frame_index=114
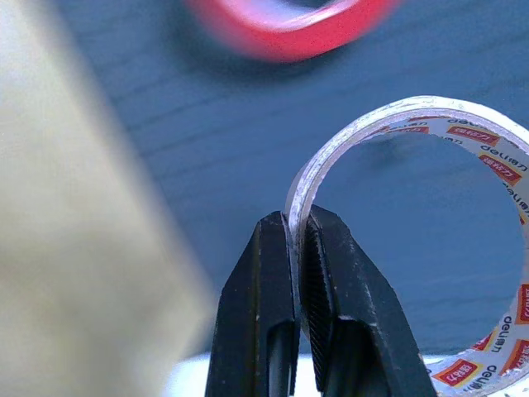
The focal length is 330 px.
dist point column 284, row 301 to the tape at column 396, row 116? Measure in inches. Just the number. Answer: 2.2
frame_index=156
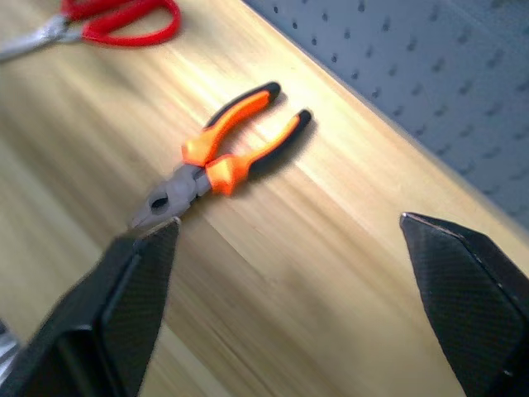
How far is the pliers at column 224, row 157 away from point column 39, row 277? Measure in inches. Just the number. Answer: 4.8
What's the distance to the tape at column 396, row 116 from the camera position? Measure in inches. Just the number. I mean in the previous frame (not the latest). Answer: 3.3
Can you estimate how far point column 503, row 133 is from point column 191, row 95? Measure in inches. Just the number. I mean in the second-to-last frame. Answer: 8.1
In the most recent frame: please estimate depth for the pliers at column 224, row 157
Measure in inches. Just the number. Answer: 8.2
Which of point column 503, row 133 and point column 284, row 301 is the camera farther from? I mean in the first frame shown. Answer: point column 503, row 133
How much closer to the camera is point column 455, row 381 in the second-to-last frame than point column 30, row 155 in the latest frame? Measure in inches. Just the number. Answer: 3.9
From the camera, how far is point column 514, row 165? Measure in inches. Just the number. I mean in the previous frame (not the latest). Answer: 3.6
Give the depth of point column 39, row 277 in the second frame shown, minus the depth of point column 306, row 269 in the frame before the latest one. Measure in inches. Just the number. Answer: 3.5
